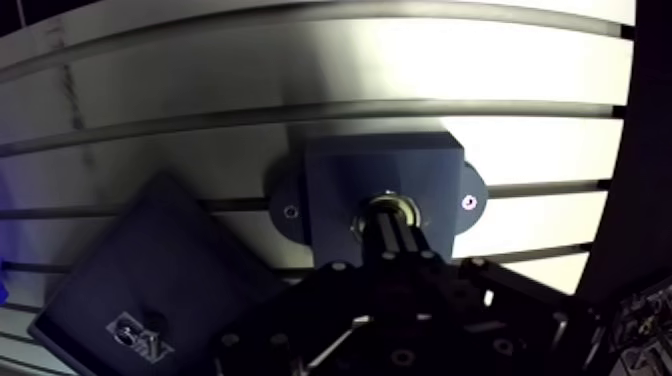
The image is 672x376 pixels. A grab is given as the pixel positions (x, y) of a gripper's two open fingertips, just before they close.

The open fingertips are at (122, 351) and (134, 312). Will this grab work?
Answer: Yes

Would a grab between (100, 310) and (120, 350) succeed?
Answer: No

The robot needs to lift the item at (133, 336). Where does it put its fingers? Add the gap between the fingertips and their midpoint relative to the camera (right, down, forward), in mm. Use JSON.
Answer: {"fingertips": [[121, 347], [137, 317]], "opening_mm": 46, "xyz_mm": [-148, 109, 255]}

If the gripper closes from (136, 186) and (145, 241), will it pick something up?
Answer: No

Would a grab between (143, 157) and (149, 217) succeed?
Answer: Yes

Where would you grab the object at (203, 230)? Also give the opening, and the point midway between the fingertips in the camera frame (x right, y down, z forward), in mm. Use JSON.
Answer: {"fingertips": [[110, 177], [164, 217]], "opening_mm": 40, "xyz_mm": [-106, 3, 203]}

